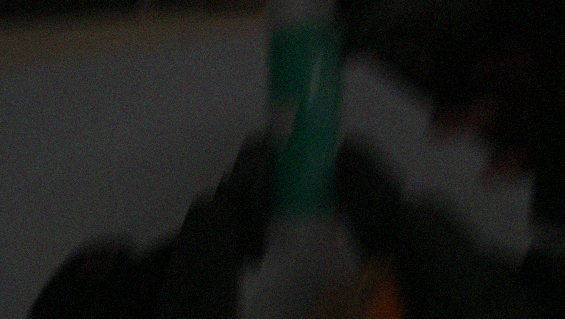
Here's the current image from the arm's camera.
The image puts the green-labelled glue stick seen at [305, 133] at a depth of 8.1 cm.
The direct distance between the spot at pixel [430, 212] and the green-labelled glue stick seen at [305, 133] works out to 3.7 cm.
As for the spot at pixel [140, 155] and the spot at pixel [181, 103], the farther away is the spot at pixel [181, 103].
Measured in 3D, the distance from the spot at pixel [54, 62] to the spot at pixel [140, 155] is 13.5 cm.
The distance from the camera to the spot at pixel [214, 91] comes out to 32.0 cm.
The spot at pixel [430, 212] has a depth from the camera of 6.0 cm.
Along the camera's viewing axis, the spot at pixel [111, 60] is 29.9 cm out.
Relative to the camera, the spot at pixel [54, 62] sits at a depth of 27.2 cm.
